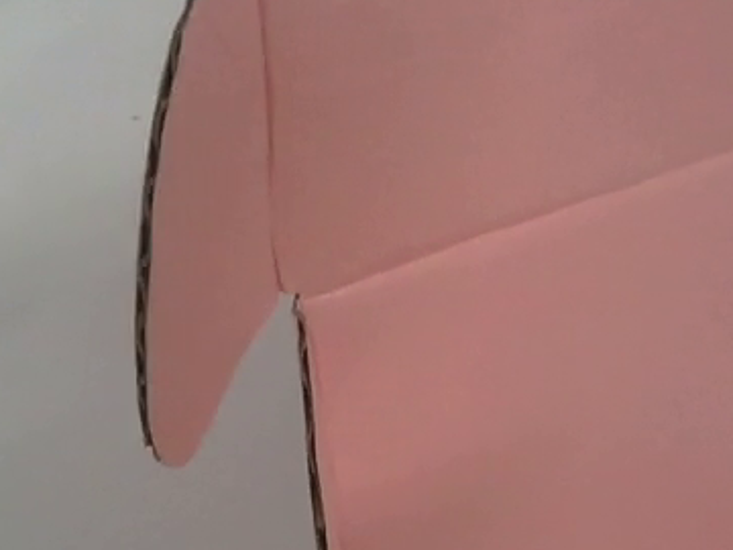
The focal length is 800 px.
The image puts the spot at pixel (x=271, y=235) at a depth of 3.4 inches.
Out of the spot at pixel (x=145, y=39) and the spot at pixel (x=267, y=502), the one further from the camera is the spot at pixel (x=145, y=39).
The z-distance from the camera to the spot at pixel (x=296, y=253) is 3.5 inches.
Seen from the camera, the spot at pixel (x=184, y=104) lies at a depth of 2.9 inches.
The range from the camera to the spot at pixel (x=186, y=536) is 8.2 inches.
